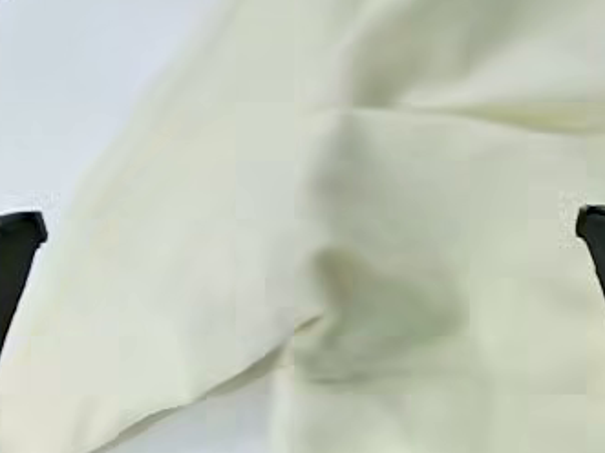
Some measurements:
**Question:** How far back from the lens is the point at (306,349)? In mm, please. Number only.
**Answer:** 179

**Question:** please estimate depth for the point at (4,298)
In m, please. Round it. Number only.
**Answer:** 0.09

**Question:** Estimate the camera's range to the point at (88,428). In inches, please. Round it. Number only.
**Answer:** 9

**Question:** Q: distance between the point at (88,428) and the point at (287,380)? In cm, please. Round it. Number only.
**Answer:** 10

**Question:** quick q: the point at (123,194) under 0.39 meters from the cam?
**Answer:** Yes.

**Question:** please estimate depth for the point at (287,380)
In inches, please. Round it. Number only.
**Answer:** 7

